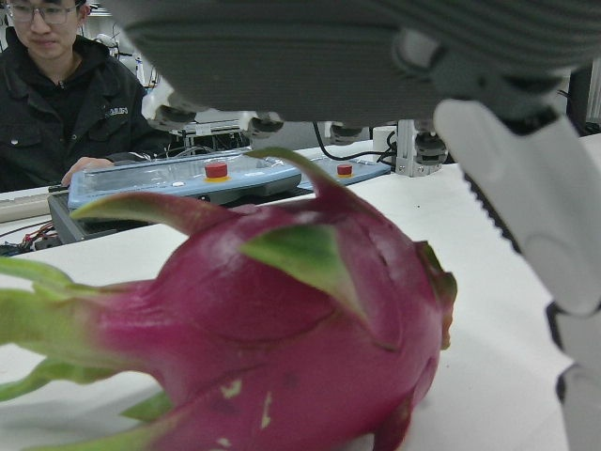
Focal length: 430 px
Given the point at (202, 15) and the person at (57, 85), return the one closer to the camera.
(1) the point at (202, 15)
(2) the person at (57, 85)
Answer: (1)
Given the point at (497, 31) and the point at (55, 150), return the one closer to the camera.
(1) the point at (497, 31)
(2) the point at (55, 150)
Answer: (1)
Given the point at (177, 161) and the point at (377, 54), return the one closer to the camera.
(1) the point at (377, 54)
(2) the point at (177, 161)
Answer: (1)
